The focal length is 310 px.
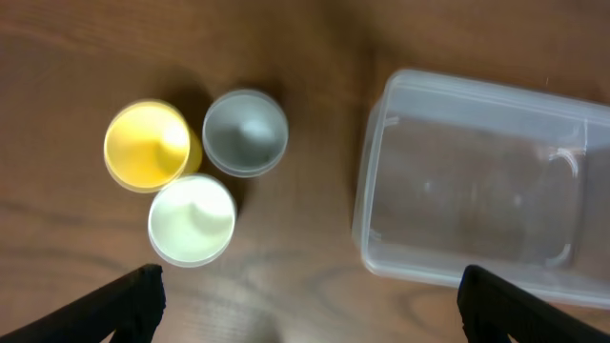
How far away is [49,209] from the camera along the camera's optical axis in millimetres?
345

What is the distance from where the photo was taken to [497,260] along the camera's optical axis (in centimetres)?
38.5

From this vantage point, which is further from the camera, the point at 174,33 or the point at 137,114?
the point at 174,33

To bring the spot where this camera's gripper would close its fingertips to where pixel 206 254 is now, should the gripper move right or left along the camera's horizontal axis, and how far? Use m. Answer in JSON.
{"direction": "left", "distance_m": 0.103}

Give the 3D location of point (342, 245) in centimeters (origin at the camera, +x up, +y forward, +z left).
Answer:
(-8.8, 37.1, -4.0)

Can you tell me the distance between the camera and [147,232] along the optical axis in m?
0.353

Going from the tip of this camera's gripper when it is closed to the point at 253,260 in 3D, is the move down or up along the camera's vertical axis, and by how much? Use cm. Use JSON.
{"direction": "down", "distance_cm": 7.0}

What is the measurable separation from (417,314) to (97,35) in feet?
1.660

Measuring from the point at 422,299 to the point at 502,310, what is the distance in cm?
33.9

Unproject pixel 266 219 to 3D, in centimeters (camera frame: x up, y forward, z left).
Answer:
(-5.6, 36.5, 5.1)

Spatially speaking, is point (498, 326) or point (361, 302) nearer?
point (498, 326)

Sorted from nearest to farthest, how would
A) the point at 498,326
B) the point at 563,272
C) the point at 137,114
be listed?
the point at 498,326, the point at 137,114, the point at 563,272

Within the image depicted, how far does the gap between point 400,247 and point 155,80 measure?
0.353 metres

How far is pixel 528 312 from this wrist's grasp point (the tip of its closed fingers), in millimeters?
56

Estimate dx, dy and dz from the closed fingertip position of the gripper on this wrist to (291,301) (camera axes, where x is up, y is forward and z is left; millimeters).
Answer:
(-119, 268, 20)

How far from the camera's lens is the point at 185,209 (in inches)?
13.05

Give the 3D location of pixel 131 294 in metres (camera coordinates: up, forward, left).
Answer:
(-0.031, 0.078, 0.046)

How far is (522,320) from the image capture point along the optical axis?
0.068 m

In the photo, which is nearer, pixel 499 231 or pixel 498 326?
pixel 498 326

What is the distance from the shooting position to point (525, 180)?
39.2cm

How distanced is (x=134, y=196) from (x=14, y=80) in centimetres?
18.9

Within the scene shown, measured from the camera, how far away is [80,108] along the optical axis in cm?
35.3

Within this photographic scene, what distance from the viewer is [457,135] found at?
387 millimetres

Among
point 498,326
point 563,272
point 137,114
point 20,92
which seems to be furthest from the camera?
point 563,272

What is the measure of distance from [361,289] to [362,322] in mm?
40

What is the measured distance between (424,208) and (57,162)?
43.2cm

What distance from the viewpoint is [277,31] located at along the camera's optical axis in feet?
1.237
